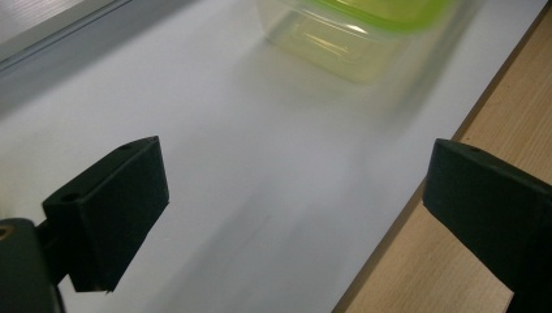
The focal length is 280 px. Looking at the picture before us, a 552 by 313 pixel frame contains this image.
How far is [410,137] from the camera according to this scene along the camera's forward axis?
15.3 centimetres

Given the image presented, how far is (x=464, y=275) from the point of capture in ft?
0.42

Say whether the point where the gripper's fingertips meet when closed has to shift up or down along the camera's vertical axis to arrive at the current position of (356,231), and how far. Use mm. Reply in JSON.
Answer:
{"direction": "down", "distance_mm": 27}

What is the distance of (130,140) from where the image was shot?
15.7 centimetres

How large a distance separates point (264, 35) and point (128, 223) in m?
0.16

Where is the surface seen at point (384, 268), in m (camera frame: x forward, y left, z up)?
(0.131, -0.051, -0.052)

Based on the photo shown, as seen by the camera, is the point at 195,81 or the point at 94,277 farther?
the point at 195,81

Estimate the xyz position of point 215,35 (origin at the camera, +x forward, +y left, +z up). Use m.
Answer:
(0.201, 0.042, 0.086)

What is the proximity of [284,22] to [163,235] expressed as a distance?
16.5 centimetres

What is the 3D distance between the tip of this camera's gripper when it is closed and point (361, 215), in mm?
41

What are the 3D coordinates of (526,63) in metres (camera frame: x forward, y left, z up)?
(0.194, -0.175, 0.064)

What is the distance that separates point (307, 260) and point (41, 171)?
0.15 metres

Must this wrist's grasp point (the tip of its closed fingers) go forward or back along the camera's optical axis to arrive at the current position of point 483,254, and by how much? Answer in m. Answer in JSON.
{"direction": "back", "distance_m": 0.044}

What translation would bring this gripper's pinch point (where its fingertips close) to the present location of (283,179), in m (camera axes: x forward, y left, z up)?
(0.030, 0.006, -0.005)

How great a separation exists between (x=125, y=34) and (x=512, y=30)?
0.27m

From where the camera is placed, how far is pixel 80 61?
19.2 centimetres

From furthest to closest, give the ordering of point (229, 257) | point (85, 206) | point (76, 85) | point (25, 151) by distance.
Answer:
1. point (76, 85)
2. point (25, 151)
3. point (229, 257)
4. point (85, 206)

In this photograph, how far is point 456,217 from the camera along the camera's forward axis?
0.253ft

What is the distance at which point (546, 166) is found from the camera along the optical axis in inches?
6.08

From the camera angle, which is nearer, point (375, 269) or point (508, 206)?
point (508, 206)

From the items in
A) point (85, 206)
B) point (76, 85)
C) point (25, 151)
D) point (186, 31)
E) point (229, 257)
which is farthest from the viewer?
point (186, 31)

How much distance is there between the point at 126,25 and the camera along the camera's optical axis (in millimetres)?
211

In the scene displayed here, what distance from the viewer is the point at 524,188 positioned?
0.06 meters

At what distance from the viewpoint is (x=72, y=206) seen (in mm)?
60

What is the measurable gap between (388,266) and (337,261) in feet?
0.10

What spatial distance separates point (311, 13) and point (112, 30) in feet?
0.49

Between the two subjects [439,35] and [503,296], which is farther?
[439,35]
